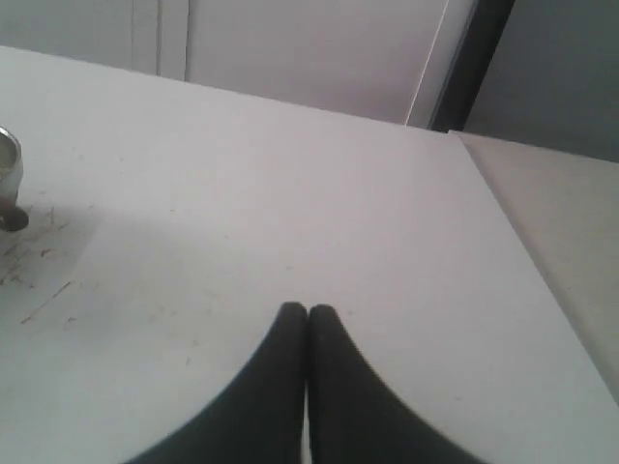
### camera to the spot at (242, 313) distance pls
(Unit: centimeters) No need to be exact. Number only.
37

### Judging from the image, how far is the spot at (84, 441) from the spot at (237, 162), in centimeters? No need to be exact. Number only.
36

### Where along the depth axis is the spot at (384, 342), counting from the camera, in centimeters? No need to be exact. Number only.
37

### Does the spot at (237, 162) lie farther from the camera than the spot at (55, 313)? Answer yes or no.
yes

